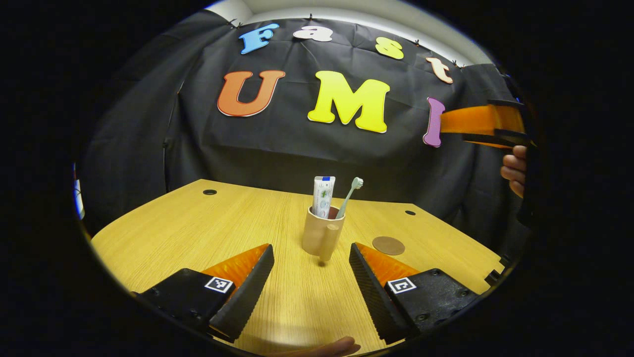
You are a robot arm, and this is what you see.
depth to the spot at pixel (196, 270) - 158 mm
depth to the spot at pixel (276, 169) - 599 mm
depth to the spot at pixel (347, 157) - 607 mm
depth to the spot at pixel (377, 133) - 599 mm
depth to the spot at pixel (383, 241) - 348 mm
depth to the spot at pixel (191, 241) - 220 mm
